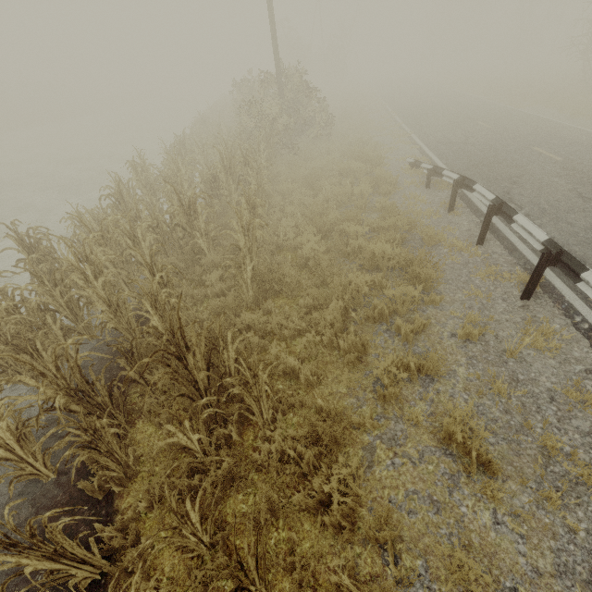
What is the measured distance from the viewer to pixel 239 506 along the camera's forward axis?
3326 mm

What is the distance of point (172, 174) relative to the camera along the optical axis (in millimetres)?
9242

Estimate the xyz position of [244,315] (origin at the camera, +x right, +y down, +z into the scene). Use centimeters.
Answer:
(-90, 35, 518)

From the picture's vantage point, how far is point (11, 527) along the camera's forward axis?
2.35 metres

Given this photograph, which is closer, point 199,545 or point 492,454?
point 199,545

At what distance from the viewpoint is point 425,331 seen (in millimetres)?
4879

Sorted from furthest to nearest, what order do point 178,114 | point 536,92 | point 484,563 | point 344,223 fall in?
point 178,114 → point 536,92 → point 344,223 → point 484,563

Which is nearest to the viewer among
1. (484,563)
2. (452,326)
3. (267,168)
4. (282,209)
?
(484,563)

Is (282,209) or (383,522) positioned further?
(282,209)

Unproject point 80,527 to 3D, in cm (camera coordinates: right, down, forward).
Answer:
(-241, 260, 332)

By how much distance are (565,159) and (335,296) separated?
10885 mm

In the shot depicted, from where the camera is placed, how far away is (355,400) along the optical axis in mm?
4098

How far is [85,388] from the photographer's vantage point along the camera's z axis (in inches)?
137

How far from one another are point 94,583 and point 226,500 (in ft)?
4.50

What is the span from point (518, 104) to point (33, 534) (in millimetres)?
28045

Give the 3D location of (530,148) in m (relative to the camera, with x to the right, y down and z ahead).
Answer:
(8.99, -5.65, 11.34)

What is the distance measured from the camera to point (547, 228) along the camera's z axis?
670 cm

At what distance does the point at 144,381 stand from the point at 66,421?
1441 mm

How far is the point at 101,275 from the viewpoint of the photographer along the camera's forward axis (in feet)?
17.1

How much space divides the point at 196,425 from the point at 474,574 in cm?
312

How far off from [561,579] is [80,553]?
4.24 metres

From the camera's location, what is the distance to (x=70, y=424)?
3.61 meters

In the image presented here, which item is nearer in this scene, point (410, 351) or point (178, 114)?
point (410, 351)
